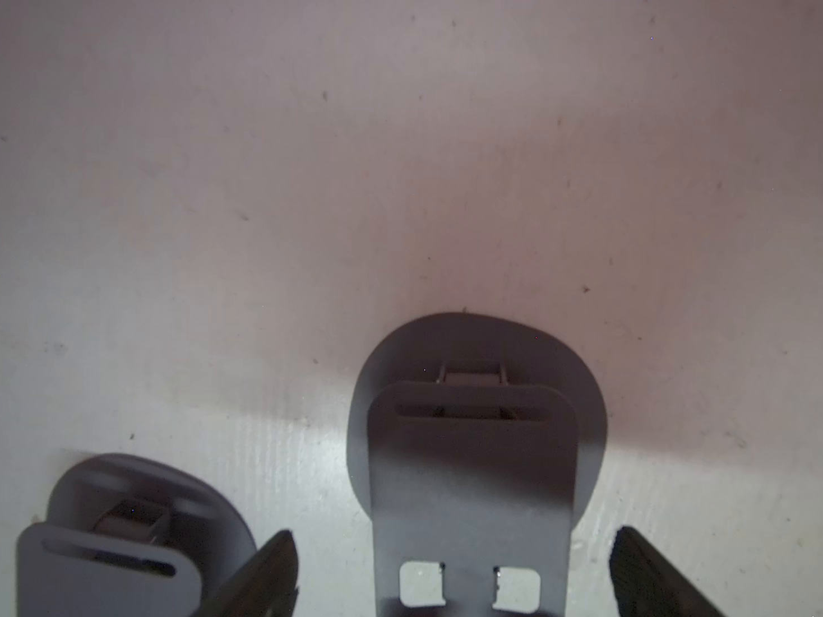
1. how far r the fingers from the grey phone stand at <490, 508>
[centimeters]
roughly 1.5 centimeters
